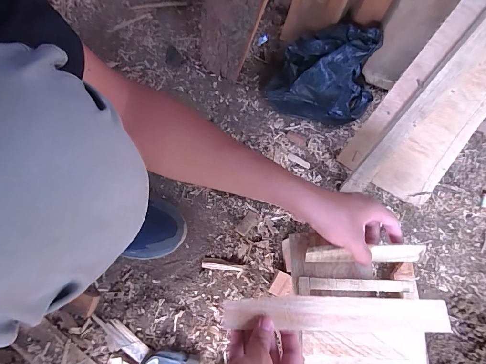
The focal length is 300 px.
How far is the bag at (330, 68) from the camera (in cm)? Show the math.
Edges: (265, 95), (372, 95)
Real span ≈ 21.8 cm
Apparent span = 372 − 265 = 107 px
Distance from the camera = focal length × real span / apparent span = 300 × 21.8 / 107 = 61.1 cm
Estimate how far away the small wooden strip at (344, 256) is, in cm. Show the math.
Edges: (305, 253), (424, 253)
Real span ≈ 15.4 cm
Apparent span = 424 − 305 = 119 px
Distance from the camera = focal length × real span / apparent span = 300 × 15.4 / 119 = 38.8 cm
